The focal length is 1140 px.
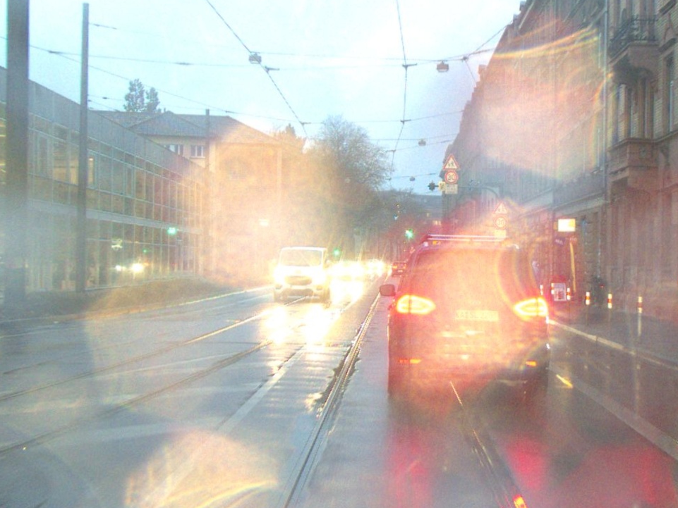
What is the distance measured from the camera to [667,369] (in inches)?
818

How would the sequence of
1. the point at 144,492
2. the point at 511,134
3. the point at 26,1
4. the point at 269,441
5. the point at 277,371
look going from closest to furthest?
the point at 144,492 → the point at 269,441 → the point at 277,371 → the point at 26,1 → the point at 511,134

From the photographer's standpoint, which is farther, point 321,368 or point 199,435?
point 321,368

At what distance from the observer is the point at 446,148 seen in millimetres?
53177

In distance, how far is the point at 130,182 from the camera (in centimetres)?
5510

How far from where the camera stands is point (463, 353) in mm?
11797

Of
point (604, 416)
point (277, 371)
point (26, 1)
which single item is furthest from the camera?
point (26, 1)

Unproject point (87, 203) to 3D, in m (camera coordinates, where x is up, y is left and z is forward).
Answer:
(1.86, 9.59, 45.02)

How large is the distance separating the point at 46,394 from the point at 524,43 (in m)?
56.1

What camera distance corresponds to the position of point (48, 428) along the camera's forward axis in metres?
10.4

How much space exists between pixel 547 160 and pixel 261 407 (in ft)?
152

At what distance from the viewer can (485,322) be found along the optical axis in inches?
463

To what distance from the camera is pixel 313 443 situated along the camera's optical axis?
1171 centimetres

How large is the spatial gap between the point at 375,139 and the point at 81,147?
13.9 meters

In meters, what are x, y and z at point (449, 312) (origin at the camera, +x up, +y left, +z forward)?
(-0.59, -1.16, 11.93)

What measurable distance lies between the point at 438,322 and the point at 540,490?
1.97 meters

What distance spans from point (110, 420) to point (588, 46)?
36913 mm

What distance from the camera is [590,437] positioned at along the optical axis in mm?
11538

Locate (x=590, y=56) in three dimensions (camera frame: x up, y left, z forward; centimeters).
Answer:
(725, -968, 4318)

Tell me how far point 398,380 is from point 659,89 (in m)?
22.5

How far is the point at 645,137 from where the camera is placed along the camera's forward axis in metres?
34.4

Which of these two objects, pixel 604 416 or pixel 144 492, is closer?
pixel 144 492
